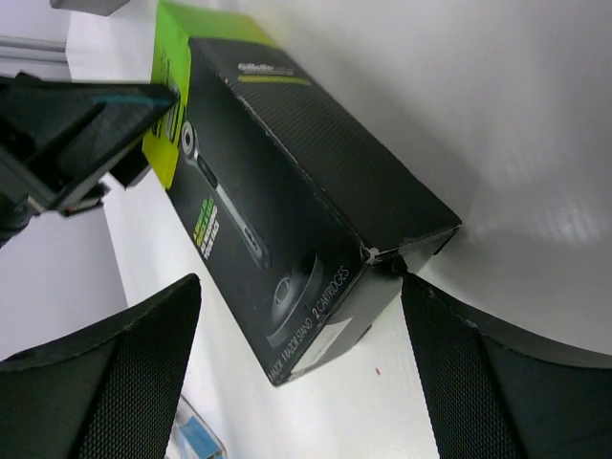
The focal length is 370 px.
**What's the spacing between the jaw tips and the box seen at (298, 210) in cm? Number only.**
3.1

